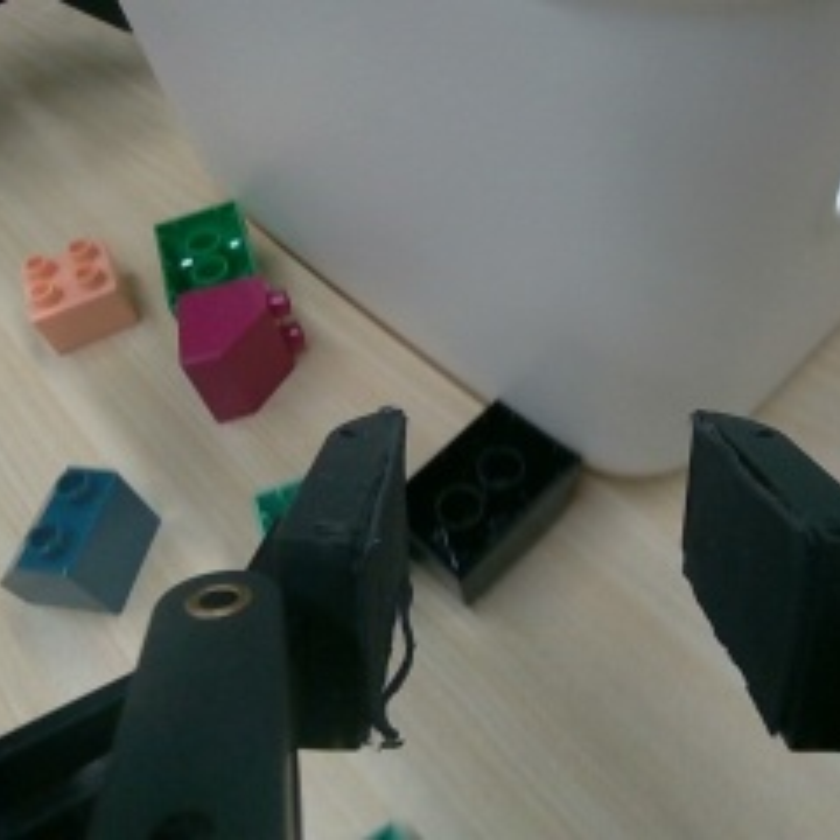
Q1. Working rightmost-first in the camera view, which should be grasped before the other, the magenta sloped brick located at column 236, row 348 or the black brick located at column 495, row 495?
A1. the black brick

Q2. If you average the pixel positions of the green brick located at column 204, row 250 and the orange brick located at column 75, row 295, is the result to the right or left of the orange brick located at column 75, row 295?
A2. right

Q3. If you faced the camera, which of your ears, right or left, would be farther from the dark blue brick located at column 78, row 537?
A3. left

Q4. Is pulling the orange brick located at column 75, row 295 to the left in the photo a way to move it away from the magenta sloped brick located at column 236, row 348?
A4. yes

